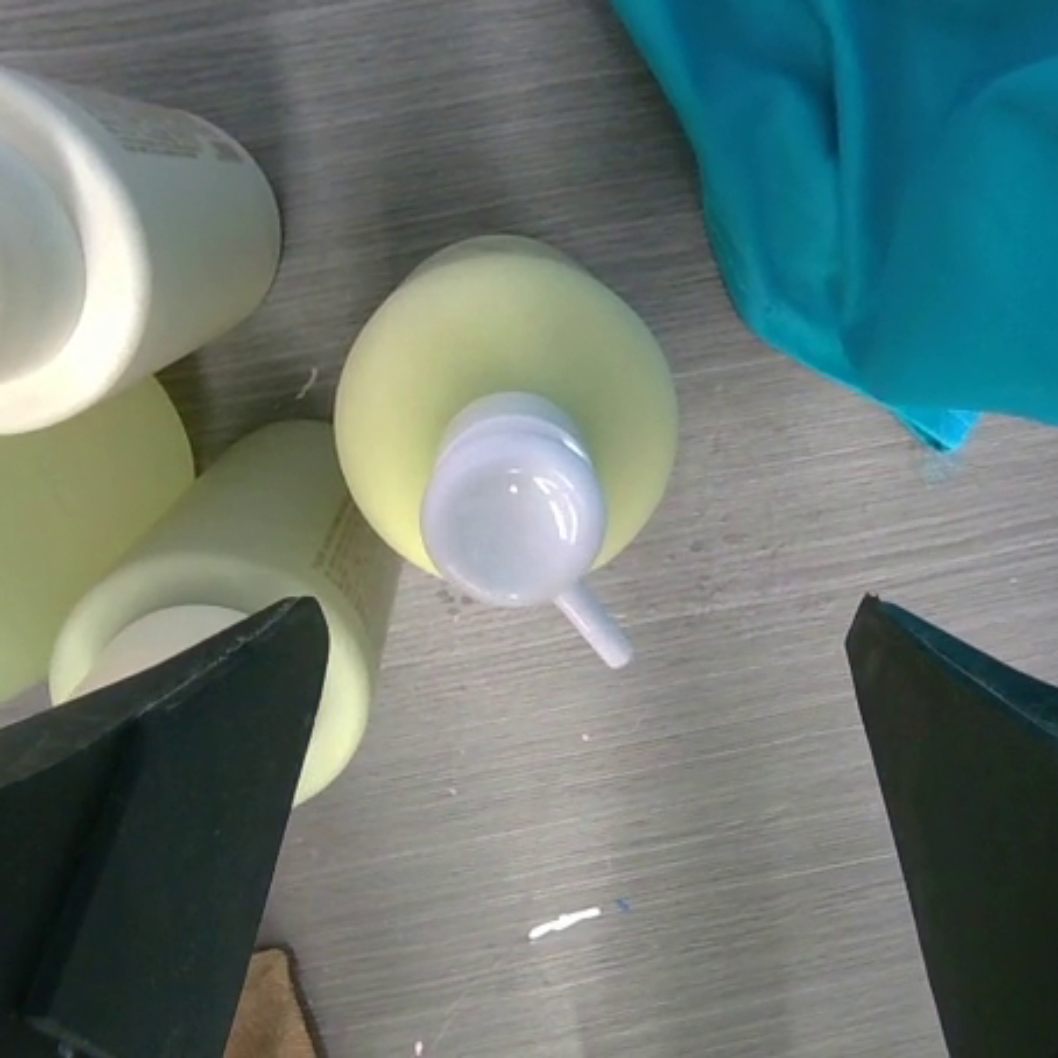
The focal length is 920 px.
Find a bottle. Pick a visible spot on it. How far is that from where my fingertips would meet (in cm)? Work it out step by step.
Where the fingertips would meet: pixel (584, 619), depth ≈ 14.9 cm
Bottle: pixel (64, 236), depth ≈ 16.1 cm
Ahead = object depth - fingertip depth = 16.1 - 14.9 = 1.2 cm
Right of the fingertips ≈ -9.3 cm
Down from the fingertips ≈ -6.6 cm
Straight-line distance = √(ahead² + right² + down²) = √(1.2² + (-9.3)² + (-6.6)²) = 11.5 cm
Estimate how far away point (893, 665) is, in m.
0.130
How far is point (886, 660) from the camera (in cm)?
13.3
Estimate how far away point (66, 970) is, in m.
0.080
